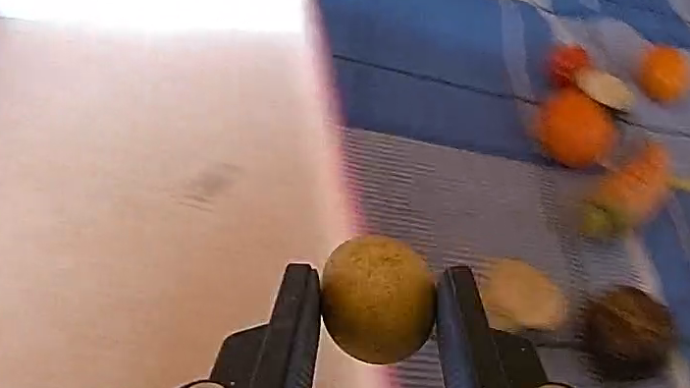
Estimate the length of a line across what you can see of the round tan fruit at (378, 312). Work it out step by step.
Physical size ≈ 2.6 cm
Opposite edges: (378, 236), (378, 364)
Size in pixels = 364 - 236 = 128 px
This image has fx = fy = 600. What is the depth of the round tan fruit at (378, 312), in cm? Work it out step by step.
Depth = focal length × physical size / size in pixels = 600 × 2.6 / 128 = 12.2 cm
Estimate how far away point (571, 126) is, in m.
0.285
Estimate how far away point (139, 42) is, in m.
0.274
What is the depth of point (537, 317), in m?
0.195
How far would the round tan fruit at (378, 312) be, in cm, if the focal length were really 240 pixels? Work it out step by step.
Depth = focal length × physical size / size in pixels = 240 × 2.6 / 128 = 4.9 cm
